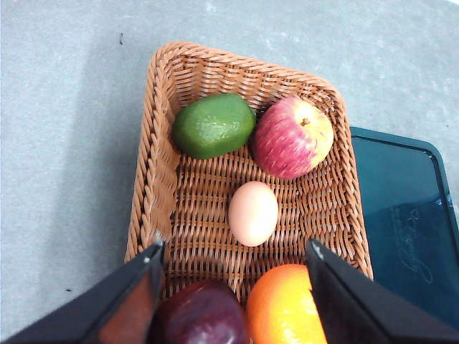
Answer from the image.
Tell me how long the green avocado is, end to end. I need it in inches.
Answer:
about 3.0 inches
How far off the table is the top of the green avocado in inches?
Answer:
about 2.7 inches
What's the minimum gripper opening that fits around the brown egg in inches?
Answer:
about 1.7 inches
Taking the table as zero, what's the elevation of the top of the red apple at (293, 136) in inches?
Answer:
about 3.3 inches
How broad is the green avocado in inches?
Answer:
about 2.1 inches
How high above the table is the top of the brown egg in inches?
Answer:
about 2.0 inches
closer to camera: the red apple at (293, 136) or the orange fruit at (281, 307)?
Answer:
the orange fruit
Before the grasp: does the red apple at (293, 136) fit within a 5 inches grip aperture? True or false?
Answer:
true
